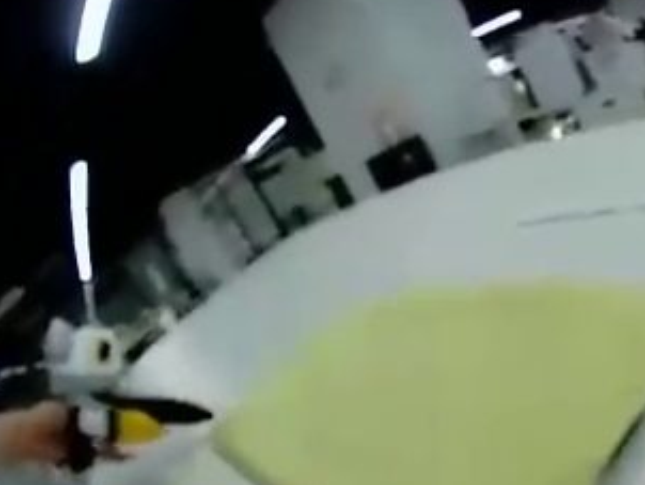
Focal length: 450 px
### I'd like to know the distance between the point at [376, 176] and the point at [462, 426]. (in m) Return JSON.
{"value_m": 2.81}

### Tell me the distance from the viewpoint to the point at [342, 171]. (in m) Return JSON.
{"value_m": 3.44}

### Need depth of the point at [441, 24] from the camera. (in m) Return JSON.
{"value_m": 2.98}

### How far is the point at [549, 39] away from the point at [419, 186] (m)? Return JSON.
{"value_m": 1.56}

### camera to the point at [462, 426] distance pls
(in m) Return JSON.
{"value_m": 0.20}

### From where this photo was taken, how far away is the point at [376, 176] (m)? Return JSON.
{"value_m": 2.95}

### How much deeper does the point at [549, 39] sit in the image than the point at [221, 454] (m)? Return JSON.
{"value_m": 1.70}

